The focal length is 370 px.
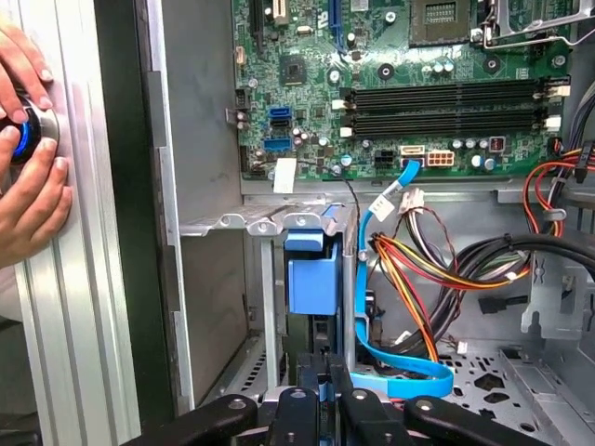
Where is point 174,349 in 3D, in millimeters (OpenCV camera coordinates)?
(-59, 59, 176)

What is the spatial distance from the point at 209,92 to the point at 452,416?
0.794 feet

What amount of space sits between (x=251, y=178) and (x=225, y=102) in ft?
0.21

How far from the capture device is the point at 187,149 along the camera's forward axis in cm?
23.3

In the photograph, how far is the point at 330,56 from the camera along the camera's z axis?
28.5 centimetres

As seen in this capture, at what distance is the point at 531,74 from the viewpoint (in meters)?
0.26

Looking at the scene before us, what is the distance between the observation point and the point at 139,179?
0.526 feet

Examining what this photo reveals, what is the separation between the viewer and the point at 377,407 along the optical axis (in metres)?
0.10

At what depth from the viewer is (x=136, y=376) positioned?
0.18 m

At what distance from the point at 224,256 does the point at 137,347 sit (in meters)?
0.12

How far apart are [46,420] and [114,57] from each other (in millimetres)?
450

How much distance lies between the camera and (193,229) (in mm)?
180

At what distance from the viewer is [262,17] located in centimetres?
28.7

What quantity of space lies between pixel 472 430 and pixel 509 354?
254mm

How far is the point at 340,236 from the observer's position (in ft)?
0.57

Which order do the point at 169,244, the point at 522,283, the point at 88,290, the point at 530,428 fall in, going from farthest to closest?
the point at 88,290, the point at 522,283, the point at 530,428, the point at 169,244

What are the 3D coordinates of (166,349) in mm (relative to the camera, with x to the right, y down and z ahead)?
(-62, 57, 172)

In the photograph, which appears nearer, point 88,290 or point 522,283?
point 522,283

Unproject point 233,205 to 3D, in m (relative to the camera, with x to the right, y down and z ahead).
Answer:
(-0.053, -0.019, 0.309)

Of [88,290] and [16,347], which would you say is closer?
[88,290]

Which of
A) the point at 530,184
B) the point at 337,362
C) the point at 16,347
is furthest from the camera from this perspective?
the point at 16,347

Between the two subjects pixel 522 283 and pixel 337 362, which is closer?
pixel 337 362

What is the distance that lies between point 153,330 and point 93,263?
25.2cm
